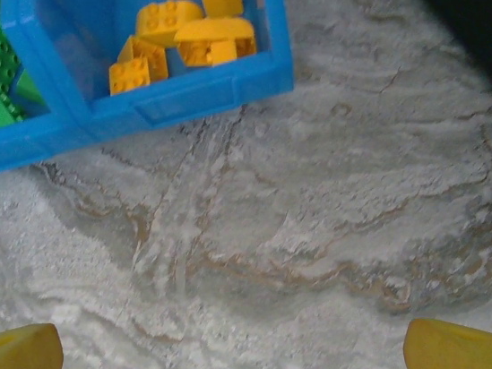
Relative to the gripper's fingertips, the bright blue plastic tray near (68, 35) is positioned 11 centimeters left, 8 centimeters up and 20 centimeters forward.
